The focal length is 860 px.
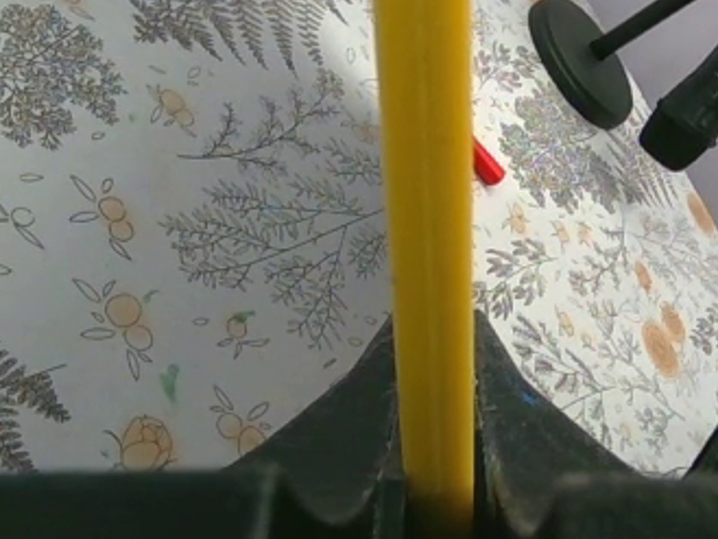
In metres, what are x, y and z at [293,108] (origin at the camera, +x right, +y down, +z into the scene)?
(-0.029, -0.072, 0.385)

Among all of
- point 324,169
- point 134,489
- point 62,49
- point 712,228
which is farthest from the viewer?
point 712,228

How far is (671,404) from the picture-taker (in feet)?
1.70

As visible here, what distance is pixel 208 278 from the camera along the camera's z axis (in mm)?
311

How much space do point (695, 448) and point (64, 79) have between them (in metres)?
0.41

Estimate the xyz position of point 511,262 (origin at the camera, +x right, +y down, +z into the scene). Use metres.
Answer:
(0.083, -0.004, 0.459)

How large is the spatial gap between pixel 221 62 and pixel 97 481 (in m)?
0.34

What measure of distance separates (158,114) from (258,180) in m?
0.05

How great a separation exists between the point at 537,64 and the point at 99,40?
362mm

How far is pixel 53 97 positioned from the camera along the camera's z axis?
0.30 meters

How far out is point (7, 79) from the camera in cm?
28.8

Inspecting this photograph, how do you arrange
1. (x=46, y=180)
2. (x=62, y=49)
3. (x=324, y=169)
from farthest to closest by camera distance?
(x=324, y=169), (x=62, y=49), (x=46, y=180)

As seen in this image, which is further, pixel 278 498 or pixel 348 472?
pixel 348 472

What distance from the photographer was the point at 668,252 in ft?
2.03

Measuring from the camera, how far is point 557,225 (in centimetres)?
51.3

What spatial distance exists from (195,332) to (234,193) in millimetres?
65

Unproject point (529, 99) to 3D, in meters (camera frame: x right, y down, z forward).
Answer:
(0.115, -0.115, 0.564)

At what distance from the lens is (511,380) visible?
10.5cm

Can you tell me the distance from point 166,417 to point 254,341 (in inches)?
1.86

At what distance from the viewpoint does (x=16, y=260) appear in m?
0.26

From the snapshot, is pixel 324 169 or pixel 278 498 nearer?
pixel 278 498

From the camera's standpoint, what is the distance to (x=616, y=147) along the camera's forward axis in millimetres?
636

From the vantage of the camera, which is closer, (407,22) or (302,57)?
(407,22)
